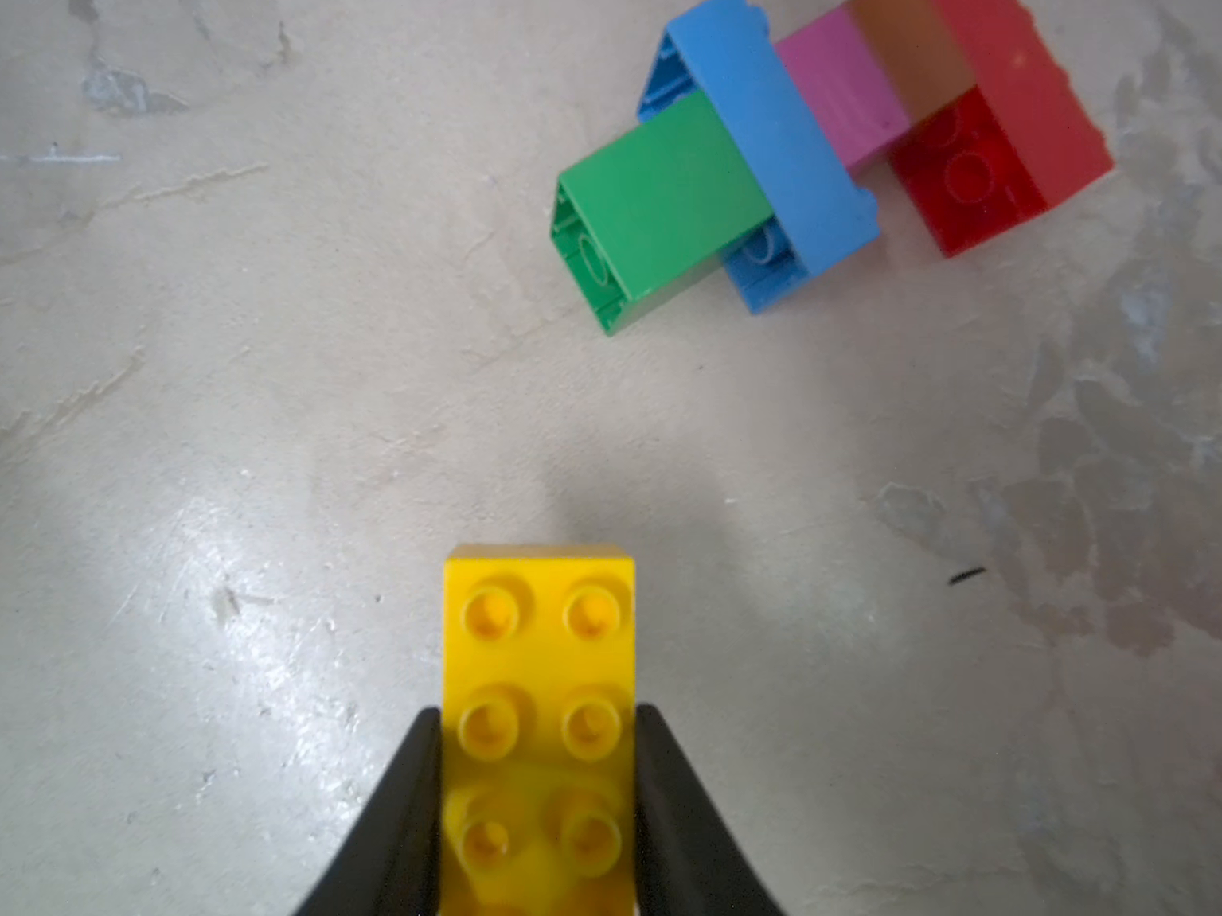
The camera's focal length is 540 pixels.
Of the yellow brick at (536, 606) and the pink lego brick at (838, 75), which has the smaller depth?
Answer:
yellow brick
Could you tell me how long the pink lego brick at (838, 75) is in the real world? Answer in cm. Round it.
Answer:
3
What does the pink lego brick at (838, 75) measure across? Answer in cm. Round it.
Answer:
2
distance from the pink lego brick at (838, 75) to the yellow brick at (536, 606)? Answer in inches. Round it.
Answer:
5
